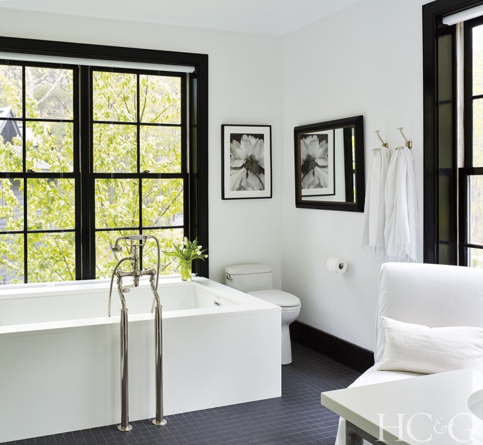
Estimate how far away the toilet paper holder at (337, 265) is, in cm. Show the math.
Edges: (326, 263), (347, 267)
True size ≈ 14.9 cm
Apparent size = sqrt((347 - 326)^2 + (267 - 263)^2) = 21 px
Focal length ≈ 520 px
Depth = focal length * true size / apparent size = 520 * 14.9 / 21 = 369.0 cm
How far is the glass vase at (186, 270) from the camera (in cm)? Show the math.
Edges: (185, 260), (185, 280)
True size ≈ 15.9 cm
Apparent size = 280 - 260 = 20 px
Depth = focal length * true size / apparent size = 520 * 15.9 / 20 = 413.4 cm
